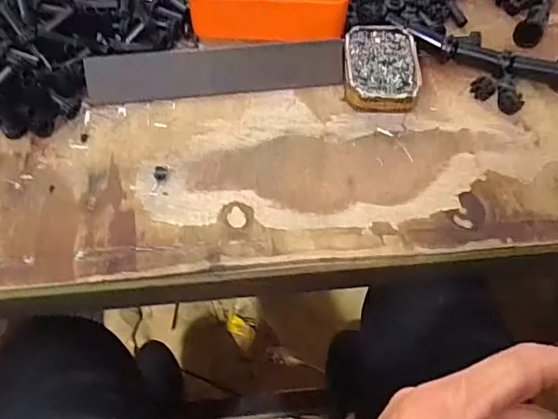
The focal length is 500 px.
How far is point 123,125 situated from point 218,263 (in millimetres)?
150

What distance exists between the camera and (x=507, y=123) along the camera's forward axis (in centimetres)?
42.4

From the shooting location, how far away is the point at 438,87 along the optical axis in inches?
17.52

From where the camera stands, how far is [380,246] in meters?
0.360

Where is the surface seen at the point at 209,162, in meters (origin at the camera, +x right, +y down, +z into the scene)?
(-0.055, -0.037, 0.395)

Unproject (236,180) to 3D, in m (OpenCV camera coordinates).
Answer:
(-0.033, -0.022, 0.389)

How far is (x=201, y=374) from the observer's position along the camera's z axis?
3.366 ft

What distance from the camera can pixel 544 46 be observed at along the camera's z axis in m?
0.464

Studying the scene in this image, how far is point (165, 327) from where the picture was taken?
103.7cm

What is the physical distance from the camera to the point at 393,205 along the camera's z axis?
380 millimetres

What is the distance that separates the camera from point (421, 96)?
43.9cm

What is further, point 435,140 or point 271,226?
point 435,140

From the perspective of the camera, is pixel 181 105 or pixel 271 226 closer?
pixel 271 226

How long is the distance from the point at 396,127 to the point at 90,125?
25.2 cm

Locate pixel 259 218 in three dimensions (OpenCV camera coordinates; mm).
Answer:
(-14, 7, 369)

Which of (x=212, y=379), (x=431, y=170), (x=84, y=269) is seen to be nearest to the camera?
(x=84, y=269)

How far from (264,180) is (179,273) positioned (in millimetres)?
98

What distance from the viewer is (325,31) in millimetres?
476

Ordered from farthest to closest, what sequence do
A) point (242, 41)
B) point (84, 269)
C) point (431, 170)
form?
point (242, 41) > point (431, 170) > point (84, 269)

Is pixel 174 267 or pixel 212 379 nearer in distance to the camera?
pixel 174 267

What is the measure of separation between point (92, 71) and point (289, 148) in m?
0.175

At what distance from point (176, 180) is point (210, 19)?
17.3cm

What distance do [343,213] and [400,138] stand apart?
0.088 m
